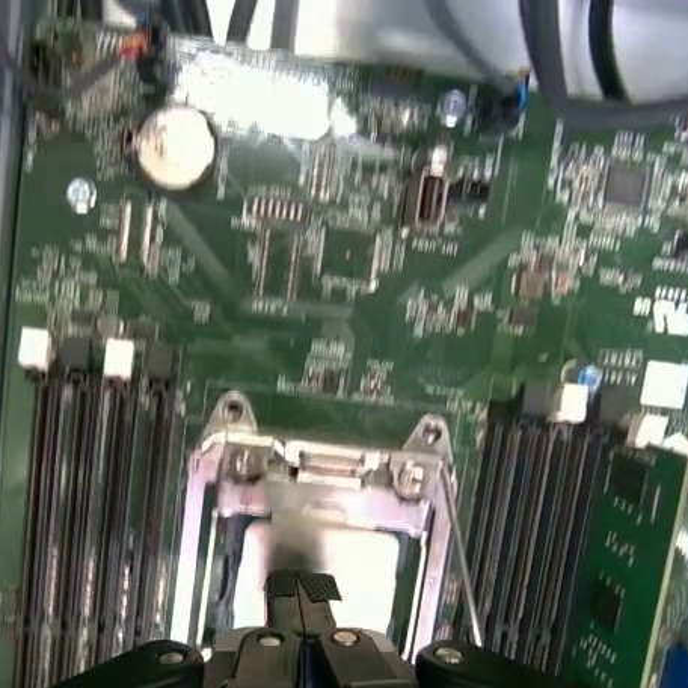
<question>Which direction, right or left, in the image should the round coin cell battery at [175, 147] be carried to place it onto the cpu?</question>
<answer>right</answer>
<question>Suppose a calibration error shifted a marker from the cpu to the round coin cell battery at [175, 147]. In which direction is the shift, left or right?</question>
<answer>left</answer>
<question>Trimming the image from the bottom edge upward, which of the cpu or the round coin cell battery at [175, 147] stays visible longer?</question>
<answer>the round coin cell battery</answer>
